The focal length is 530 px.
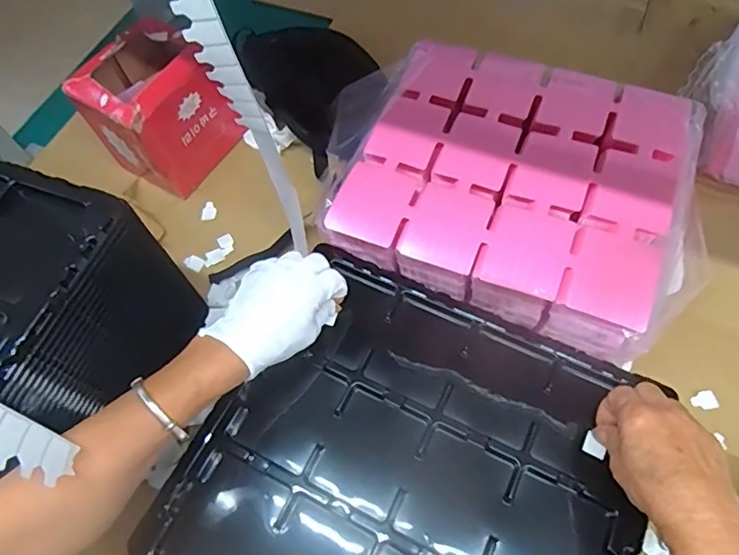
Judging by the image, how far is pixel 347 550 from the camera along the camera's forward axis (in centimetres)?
43.1

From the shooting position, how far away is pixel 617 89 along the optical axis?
0.581 metres

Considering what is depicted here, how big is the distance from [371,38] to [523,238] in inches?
23.46

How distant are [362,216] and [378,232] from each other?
2.6 cm

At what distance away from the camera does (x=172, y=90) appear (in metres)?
0.628

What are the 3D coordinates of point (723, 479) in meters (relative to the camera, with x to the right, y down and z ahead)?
(0.238, 0.136, 0.355)

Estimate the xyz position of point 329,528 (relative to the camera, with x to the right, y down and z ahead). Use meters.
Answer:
(-0.034, 0.210, 0.441)

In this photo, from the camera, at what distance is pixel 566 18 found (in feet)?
2.780

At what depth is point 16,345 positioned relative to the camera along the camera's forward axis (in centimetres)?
37.9

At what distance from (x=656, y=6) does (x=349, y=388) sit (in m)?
0.738

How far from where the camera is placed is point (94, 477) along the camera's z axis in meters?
0.359

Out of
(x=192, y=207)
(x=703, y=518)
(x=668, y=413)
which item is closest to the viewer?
(x=703, y=518)

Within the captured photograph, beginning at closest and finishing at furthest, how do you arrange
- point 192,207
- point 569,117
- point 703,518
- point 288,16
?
point 703,518 < point 569,117 < point 192,207 < point 288,16

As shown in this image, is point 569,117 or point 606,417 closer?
point 606,417

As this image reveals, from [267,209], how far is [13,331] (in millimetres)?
577

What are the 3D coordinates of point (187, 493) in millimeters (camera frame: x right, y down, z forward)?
(-158, 188, 458)

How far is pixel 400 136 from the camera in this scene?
58.5cm

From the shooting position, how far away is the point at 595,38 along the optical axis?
2.707ft

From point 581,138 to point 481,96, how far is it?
0.121 metres

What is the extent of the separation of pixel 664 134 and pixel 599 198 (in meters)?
0.105

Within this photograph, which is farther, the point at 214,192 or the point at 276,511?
the point at 214,192

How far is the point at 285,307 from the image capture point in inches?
18.22

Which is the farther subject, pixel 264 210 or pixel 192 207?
pixel 264 210
